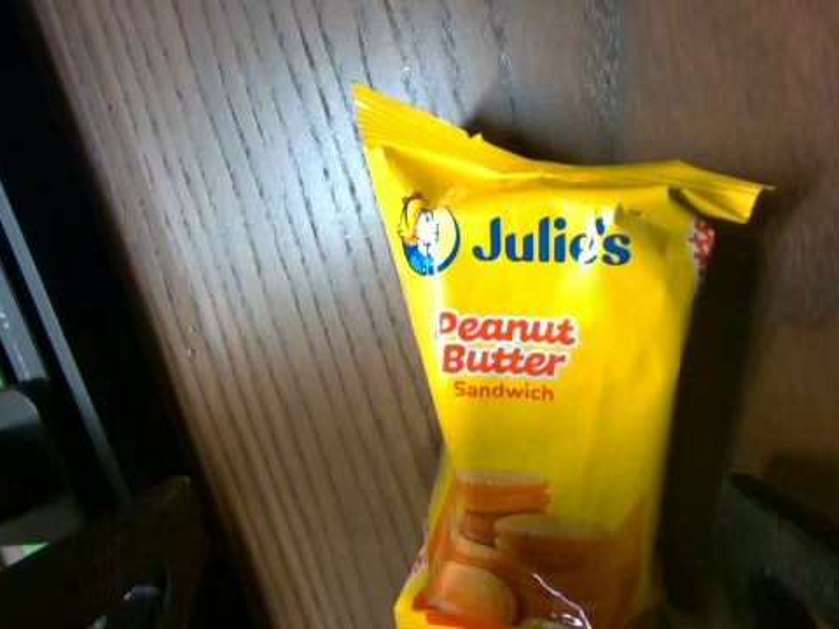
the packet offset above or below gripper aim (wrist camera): 44 mm up.
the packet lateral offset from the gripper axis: 15 mm to the right.
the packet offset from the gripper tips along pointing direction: 10 mm.
